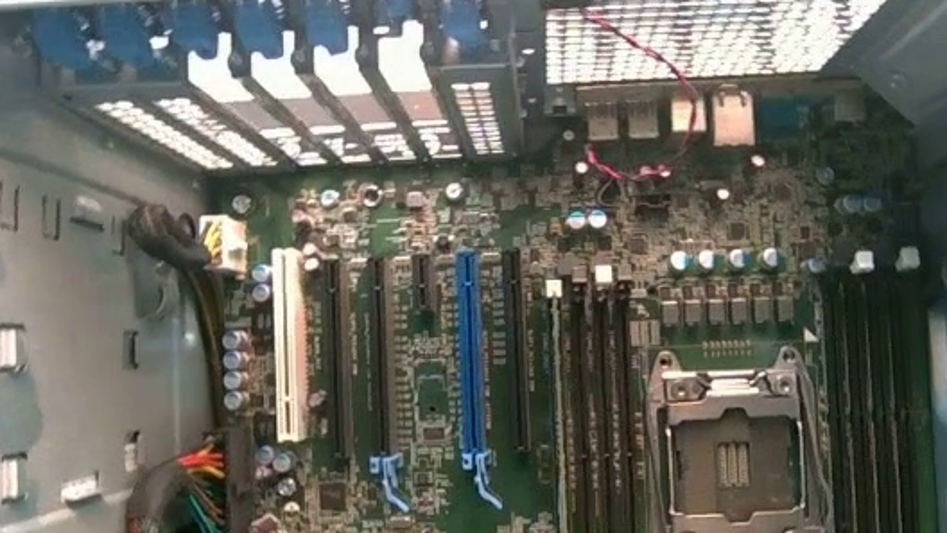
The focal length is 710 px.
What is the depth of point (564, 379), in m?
0.322
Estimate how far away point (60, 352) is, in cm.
23.1
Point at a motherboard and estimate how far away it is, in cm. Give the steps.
Position in the image: (544, 366)
Edge pixels: (256, 450), (927, 406)
Apparent span = √((927 − 256)² + (450 − 406)²) = 672 px
True span ≈ 30.6 cm
Depth = focal length × true span ÷ apparent span = 710 × 30.6 ÷ 672 = 32.3 cm
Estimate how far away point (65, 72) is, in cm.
22.3
